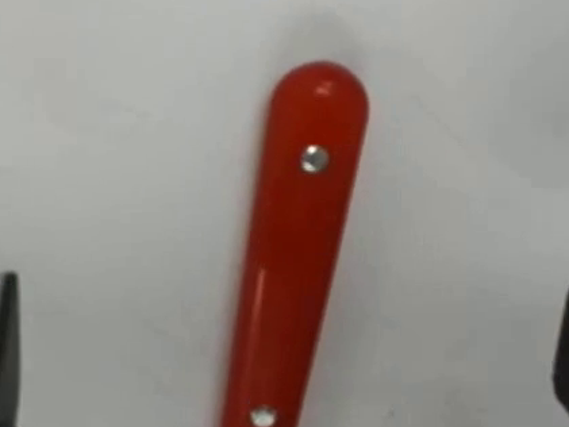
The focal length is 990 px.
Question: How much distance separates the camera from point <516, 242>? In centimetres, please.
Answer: 19.8 centimetres

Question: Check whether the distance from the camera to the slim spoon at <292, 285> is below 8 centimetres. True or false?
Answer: false

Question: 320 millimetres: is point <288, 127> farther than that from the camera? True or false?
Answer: false

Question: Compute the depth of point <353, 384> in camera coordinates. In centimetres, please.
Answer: 20.3 centimetres

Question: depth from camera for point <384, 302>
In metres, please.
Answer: 0.199 metres

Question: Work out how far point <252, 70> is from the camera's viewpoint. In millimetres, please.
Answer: 188 millimetres

